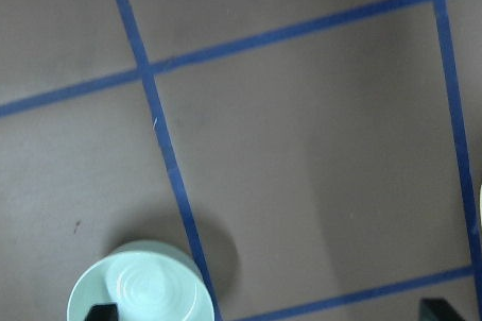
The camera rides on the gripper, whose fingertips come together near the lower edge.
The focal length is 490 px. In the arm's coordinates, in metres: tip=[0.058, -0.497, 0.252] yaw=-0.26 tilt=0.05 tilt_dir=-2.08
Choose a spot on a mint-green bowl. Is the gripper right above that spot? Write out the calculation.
Mint-green bowl: pixel (150, 277)
Where the gripper would land: (247, 154)
Error right in the picture ≈ -0.089 m
Error up in the picture ≈ -0.110 m
Picture right, in the arm's axes = (cos(yaw), sin(yaw)) = (cos(-0.26), sin(-0.26)) = (0.966, -0.257)
Picture up, in the arm's axes = (-sin(yaw), cos(yaw)) = (0.257, 0.966)
Move = error right * picture right + error up * picture up = -0.089 * (0.966, -0.257) + (-0.110) * (0.257, 0.966) = (-0.114, -0.083) m
Goal = tip + move = (0.058, -0.497) + (-0.114, -0.083) = (-0.056, -0.580) m
Length of the move = sqrt((-0.114)^2 + (-0.083)^2) = 0.141 m
Lined up (within 0.02 m)? 0.141 >= 0.02, so no
